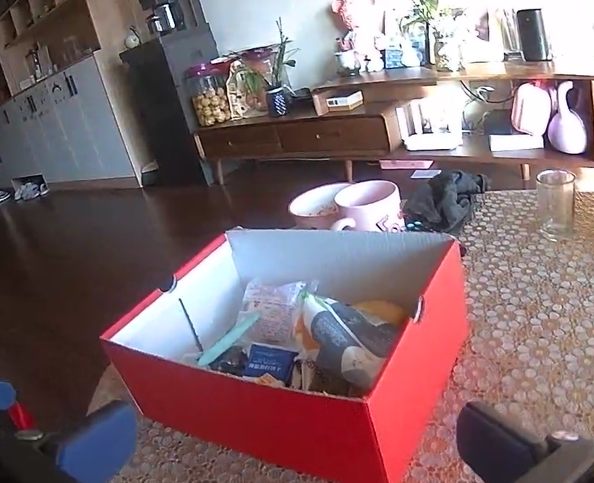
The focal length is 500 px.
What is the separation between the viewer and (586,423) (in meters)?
0.340

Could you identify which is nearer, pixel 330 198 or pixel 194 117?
pixel 330 198

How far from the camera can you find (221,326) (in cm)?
58.5

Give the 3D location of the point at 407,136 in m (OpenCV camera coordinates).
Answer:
(0.469, -0.454, 2.101)

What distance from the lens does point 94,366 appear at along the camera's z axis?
1578 mm

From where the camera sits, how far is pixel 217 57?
274.1cm

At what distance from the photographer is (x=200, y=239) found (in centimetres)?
227.0

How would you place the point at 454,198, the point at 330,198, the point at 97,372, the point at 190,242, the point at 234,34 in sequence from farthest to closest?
1. the point at 234,34
2. the point at 190,242
3. the point at 97,372
4. the point at 330,198
5. the point at 454,198

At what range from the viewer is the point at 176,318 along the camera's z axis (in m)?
0.525

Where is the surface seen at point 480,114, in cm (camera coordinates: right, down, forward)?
(78.3, -55.9, 203.0)

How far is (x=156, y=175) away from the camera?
3220 mm

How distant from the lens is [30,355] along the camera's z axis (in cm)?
175.6

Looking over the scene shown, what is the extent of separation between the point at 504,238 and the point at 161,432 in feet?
1.581

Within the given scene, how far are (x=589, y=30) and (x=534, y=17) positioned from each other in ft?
0.753

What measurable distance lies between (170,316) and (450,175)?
0.447m

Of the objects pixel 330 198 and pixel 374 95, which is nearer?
pixel 330 198

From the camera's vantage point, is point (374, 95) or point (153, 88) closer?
point (374, 95)

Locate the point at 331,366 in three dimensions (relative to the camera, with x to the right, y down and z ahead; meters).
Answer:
(0.027, 0.097, 0.385)

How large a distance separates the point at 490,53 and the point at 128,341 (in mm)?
1891

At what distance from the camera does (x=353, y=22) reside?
2140mm

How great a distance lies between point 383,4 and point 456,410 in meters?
2.069

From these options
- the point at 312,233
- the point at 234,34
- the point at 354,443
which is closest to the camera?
the point at 354,443

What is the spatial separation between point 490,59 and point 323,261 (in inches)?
67.25
